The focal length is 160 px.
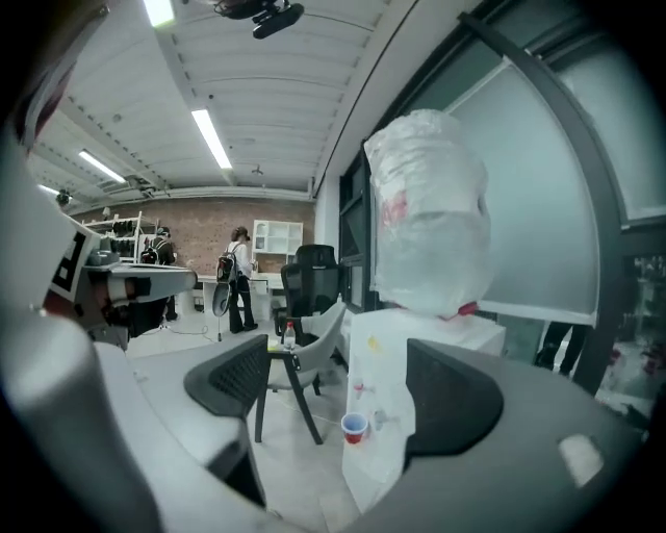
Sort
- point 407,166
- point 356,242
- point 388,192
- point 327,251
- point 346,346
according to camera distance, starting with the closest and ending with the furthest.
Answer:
point 407,166
point 388,192
point 327,251
point 346,346
point 356,242

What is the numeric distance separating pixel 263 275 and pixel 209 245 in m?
1.449

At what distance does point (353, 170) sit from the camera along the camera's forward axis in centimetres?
223.1

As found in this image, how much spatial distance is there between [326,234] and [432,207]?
2251 millimetres

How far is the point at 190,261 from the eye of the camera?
107.35 inches

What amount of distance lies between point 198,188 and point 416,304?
4047 millimetres

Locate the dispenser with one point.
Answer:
[387,417]

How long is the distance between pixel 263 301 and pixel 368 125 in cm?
305.4

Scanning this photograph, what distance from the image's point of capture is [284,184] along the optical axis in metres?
3.208

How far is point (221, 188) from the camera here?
8.472ft

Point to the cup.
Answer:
(354, 428)

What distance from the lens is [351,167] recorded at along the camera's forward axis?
2.200m

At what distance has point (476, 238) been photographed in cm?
22.5

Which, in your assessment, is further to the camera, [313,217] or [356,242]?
[313,217]

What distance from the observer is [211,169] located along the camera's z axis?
7.522 feet

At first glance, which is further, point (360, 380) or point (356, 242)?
point (356, 242)

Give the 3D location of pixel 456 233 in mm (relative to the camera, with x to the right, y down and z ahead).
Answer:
(208, -52, 229)

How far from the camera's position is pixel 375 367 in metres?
0.301

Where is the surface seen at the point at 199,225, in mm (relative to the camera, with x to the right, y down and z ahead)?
(-3000, -858, 2777)
